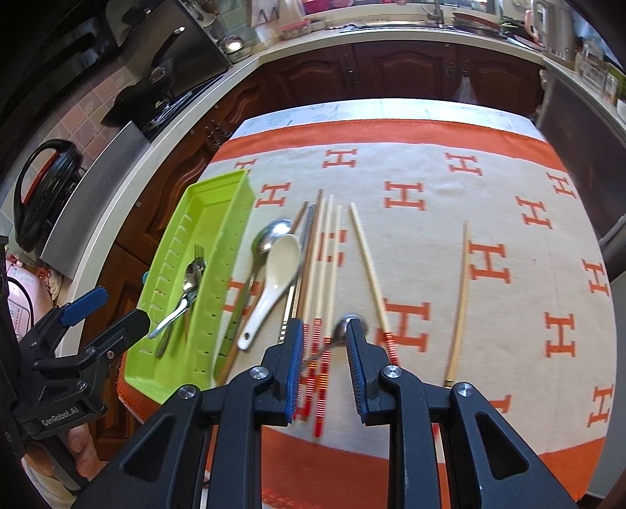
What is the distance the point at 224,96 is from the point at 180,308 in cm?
65.0

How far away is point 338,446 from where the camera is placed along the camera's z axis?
0.163 metres

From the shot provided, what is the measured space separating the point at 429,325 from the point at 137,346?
331 mm

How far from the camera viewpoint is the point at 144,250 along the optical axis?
0.407 m

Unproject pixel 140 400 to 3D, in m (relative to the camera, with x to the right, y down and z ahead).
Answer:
(-0.250, 0.180, 0.217)

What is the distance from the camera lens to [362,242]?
0.243 metres

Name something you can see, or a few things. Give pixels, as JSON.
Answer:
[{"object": "small metal spoon", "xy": [343, 322]}]

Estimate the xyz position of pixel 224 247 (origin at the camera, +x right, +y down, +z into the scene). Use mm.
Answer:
(-112, -24, 255)

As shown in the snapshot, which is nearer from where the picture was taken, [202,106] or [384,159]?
[384,159]

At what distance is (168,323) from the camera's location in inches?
9.14

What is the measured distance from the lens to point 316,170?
1.046 feet

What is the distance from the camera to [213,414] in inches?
2.48

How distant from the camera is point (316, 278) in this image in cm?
24.0

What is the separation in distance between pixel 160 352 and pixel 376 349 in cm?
28.8

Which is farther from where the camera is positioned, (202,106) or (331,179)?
(202,106)

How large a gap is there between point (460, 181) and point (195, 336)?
346 mm

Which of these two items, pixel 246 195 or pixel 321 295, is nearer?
pixel 321 295

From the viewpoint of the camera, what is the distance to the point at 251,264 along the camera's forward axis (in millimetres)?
272
